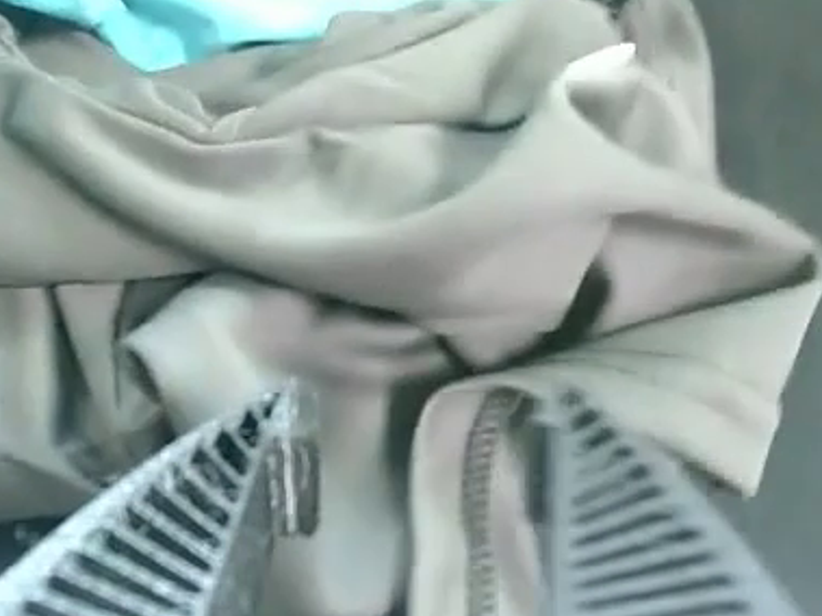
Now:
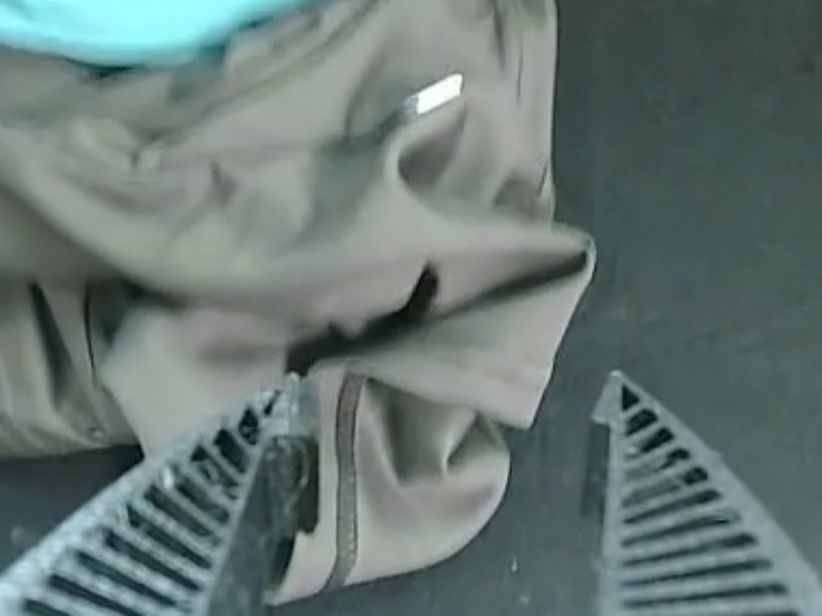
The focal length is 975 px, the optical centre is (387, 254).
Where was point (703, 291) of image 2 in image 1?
out of view
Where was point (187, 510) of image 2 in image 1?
on the gripper
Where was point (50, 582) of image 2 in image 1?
on the gripper
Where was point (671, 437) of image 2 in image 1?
on the gripper
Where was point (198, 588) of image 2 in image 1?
on the gripper
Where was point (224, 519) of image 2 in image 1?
on the gripper
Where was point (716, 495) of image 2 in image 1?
on the gripper
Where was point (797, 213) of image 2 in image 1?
out of view
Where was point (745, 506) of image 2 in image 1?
on the gripper
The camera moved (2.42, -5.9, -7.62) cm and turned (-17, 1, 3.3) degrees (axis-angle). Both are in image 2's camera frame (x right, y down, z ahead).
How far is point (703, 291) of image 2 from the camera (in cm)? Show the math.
In image 1: out of view, so can't triangulate
Depth ~ 30.6 cm
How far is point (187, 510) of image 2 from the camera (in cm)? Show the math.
In image 1: it moves with the camera, so can't triangulate
Depth ~ 10.5 cm
